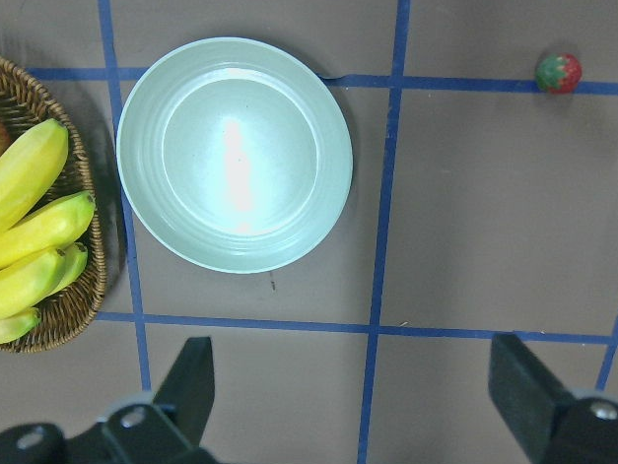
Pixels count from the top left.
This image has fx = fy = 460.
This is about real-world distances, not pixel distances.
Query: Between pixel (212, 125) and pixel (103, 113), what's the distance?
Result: 96 millimetres
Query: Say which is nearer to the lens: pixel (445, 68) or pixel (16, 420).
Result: pixel (445, 68)
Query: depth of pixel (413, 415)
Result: 497 millimetres
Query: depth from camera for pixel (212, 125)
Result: 392 millimetres
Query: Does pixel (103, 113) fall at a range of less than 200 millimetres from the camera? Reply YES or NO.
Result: NO
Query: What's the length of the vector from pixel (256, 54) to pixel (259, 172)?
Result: 97 millimetres
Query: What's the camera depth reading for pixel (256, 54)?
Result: 360 millimetres
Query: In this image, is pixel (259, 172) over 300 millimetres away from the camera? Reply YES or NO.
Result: YES
